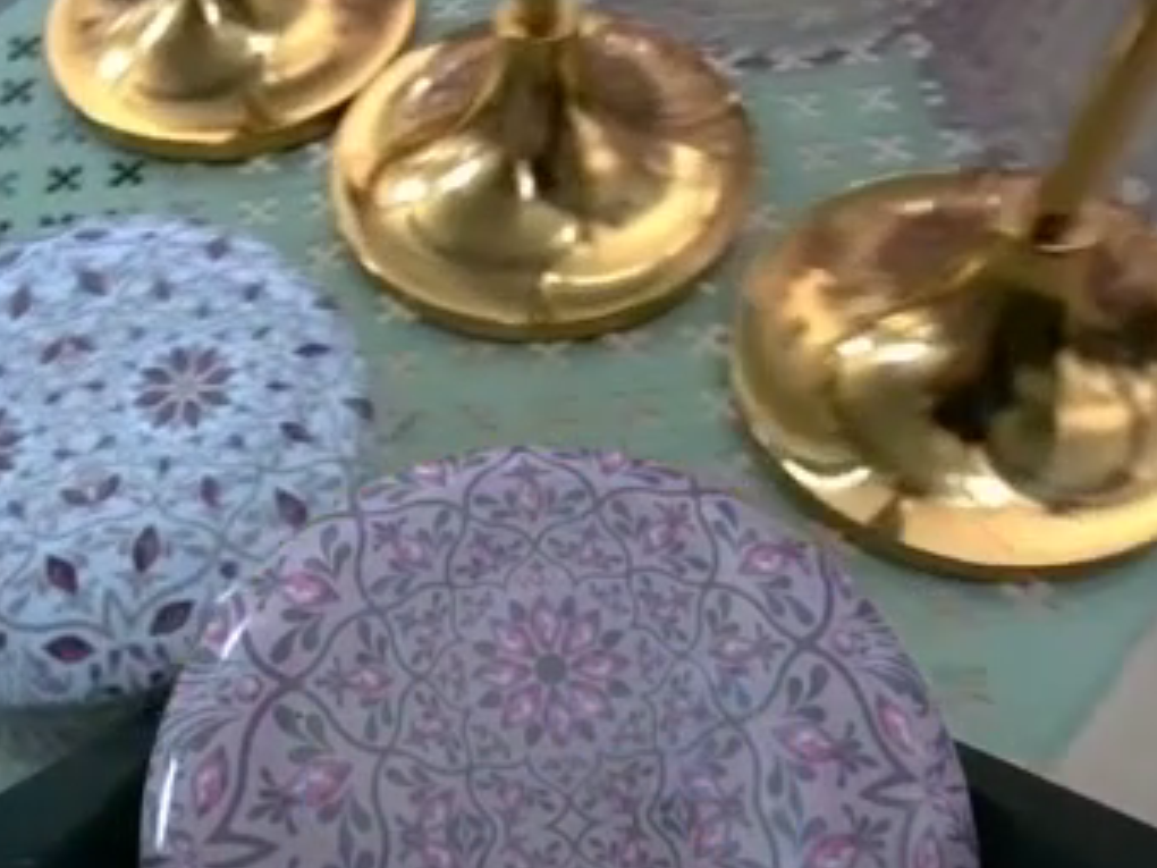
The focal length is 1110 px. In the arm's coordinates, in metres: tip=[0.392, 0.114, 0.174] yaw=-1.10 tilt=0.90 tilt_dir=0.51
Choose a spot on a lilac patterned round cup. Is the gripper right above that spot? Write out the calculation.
Lilac patterned round cup: pixel (569, 808)
Where the gripper would land: (526, 758)
Gap right in the picture ≈ 0.001 m
Gap up in the picture ≈ -0.015 m
Picture right, in the arm's axes = (cos(yaw), sin(yaw)) = (cos(-1.10), sin(-1.10)) = (0.454, -0.891)
Picture up, in the arm's axes = (-sin(yaw), cos(yaw)) = (0.891, 0.454)
Move = gap right · picture right + gap up · picture up = 0.001 · (0.454, -0.891) + (-0.015) · (0.891, 0.454) = (-0.013, -0.008) m
Goal = tip + move = (0.392, 0.114) + (-0.013, -0.008) = (0.379, 0.106) m
Distance to move = √((-0.013)² + (-0.008)²) = 0.015 m
Lined up (within 0.02 m)? 0.015 < 0.02, so yes
